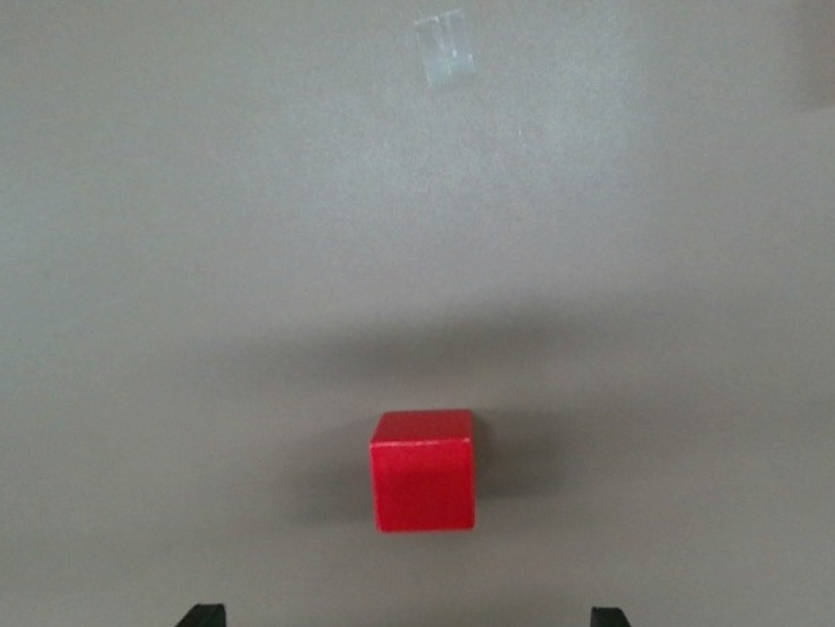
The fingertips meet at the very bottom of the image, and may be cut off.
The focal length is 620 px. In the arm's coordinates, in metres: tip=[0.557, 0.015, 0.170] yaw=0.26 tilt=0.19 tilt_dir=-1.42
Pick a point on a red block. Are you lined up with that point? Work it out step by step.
Red block: at (421, 448)
Going straight down, the gripper lands at: (433, 443)
Gap right in the picture: about -0.006 m
Gap up in the picture: about -0.003 m
Picture right, in the arm's axes = (cos(yaw), sin(yaw)) = (cos(0.26), sin(0.26)) = (0.966, 0.257)
Picture up, in the arm's axes = (-sin(yaw), cos(yaw)) = (-0.257, 0.966)
Move = gap right * picture right + gap up * picture up = -0.006 * (0.966, 0.257) + (-0.003) * (-0.257, 0.966) = (-0.005, -0.004) m
Goal = tip + move = (0.557, 0.015) + (-0.005, -0.004) = (0.552, 0.011) m
Distance to move = sqrt((-0.005)^2 + (-0.004)^2) = 0.006 m
Lined up (within 0.02 m)? 0.006 < 0.02, so yes
